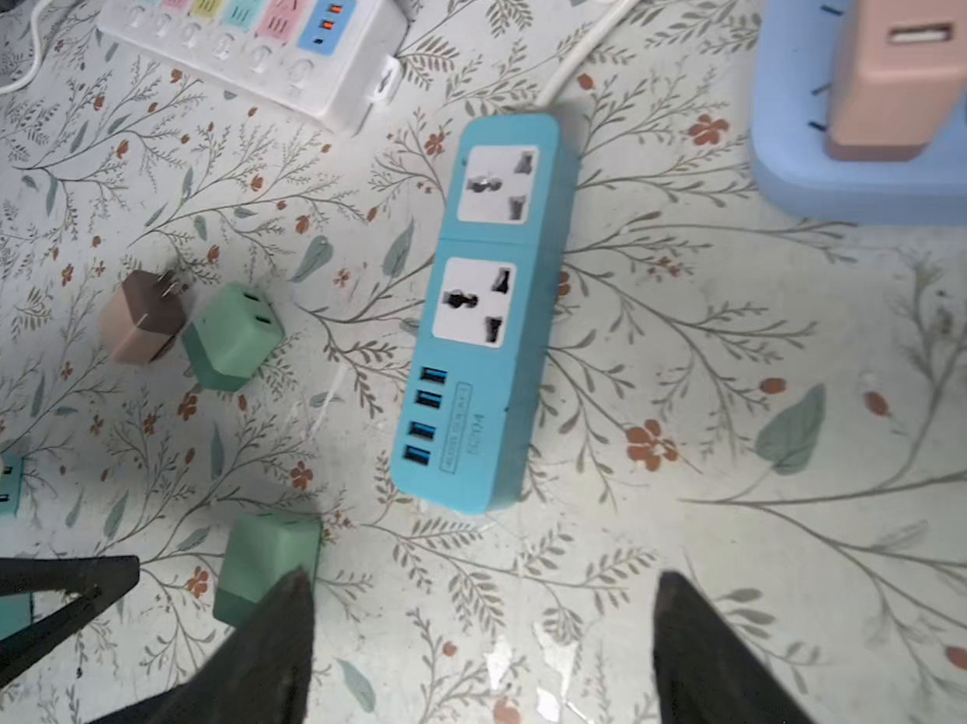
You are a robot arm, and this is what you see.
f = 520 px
- If someone dragged the pink USB charger at pixel (911, 43) to the blue power strip at pixel (460, 444), would that drag bring the object closer to the camera or farther from it?
- Farther.
- To bring the pink USB charger at pixel (911, 43) to the blue power strip at pixel (460, 444), is the motion to the right or to the left in the image?
- Left.
- Is the blue power strip at pixel (460, 444) less broad than 30 mm?
- No.
- quick one: in the image, would the pink USB charger at pixel (911, 43) go down or up to get to the blue power strip at pixel (460, 444)?
- Down.
